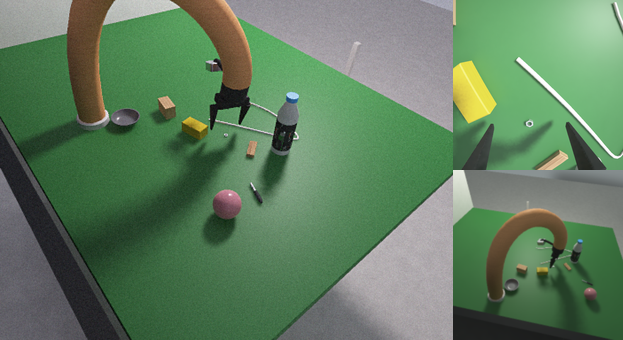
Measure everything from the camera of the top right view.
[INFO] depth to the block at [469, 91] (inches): 5.1
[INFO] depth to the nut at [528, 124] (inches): 6.9
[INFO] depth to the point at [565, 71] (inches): 6.3
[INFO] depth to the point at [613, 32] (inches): 5.8
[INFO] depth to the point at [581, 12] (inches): 5.5
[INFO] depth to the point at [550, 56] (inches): 6.1
